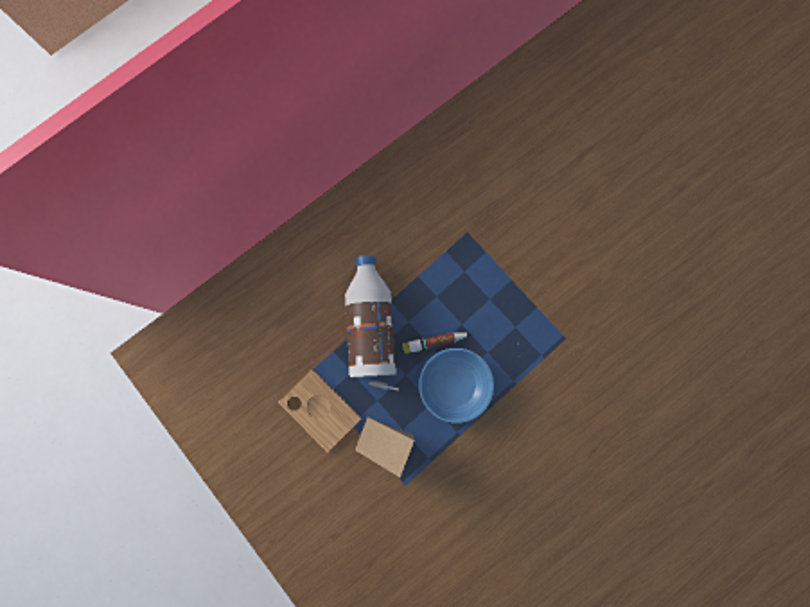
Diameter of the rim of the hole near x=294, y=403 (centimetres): 2.2
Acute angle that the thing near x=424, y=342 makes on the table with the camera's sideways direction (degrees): 12
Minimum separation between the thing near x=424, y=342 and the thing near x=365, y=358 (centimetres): 1.5
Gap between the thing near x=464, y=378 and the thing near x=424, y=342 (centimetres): 1.4
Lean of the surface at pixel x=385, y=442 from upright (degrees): 39
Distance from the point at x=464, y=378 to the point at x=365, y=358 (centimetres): 16.1
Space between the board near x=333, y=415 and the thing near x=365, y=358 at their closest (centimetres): 3.7
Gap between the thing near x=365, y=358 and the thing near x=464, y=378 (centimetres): 3.5
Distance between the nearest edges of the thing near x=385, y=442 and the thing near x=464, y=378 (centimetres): 4.3
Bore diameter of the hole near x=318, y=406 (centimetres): 3.5
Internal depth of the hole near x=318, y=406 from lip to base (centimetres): 0.7
